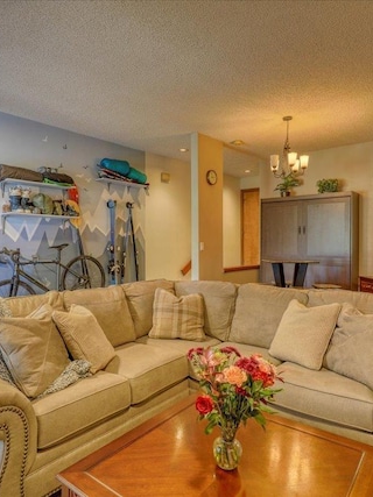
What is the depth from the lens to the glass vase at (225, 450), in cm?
130.4
